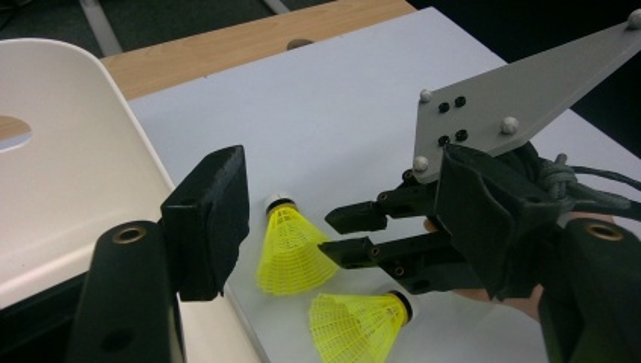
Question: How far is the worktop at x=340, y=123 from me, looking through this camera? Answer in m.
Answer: 0.368

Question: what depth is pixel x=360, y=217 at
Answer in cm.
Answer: 22.9

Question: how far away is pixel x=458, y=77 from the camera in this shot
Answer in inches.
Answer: 18.0

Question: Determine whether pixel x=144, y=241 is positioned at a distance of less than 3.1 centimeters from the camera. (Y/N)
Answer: N

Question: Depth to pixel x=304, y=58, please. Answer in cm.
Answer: 42.1

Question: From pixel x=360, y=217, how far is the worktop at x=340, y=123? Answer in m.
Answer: 0.165

